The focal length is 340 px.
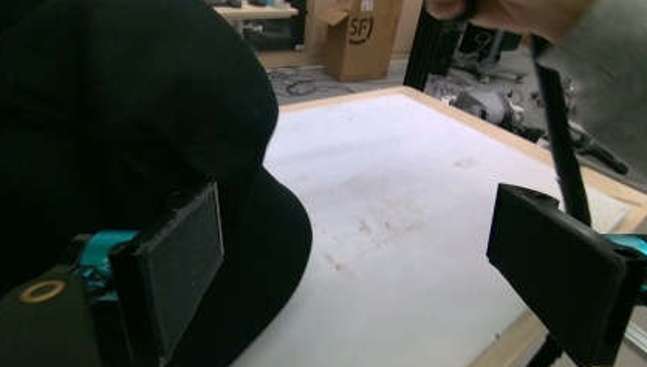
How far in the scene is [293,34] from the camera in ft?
9.361

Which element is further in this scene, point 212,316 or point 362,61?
point 362,61

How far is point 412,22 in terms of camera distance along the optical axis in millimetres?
3184

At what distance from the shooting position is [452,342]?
30.1 cm

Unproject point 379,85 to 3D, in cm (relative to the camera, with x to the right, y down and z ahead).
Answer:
(47.9, -83.0, 286.1)

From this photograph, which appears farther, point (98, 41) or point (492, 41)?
point (492, 41)

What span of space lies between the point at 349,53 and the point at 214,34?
106.01 inches

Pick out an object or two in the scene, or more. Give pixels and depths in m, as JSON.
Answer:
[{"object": "hat", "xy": [110, 115], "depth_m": 0.142}]

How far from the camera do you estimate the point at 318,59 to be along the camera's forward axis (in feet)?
10.080

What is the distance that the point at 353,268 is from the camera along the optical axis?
1.179 feet

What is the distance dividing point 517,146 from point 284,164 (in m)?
0.464

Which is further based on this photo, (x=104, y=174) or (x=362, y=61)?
(x=362, y=61)

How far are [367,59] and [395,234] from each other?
8.631 feet

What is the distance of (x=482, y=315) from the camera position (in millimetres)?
328

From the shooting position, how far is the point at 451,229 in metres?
0.428

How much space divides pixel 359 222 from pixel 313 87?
7.926 ft

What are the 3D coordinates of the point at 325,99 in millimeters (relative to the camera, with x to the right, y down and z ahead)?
(5, -185, 747)

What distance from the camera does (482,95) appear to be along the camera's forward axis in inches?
80.31
